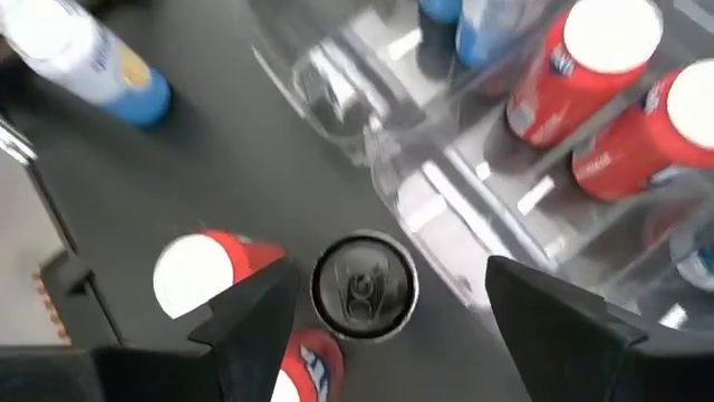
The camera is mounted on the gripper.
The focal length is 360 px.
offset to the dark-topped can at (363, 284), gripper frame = Left: 0.3 inches; down: 2.0 inches; forward: 2.6 inches.
